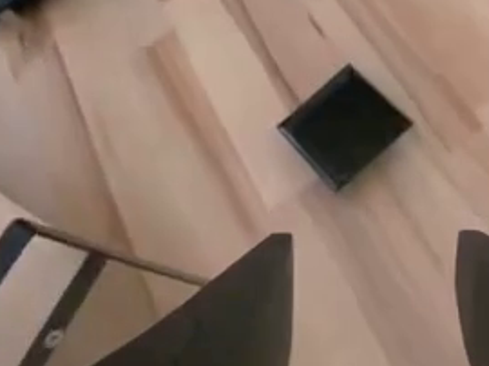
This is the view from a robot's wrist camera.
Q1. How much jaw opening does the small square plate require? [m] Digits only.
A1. 0.062

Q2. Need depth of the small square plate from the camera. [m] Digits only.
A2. 0.362

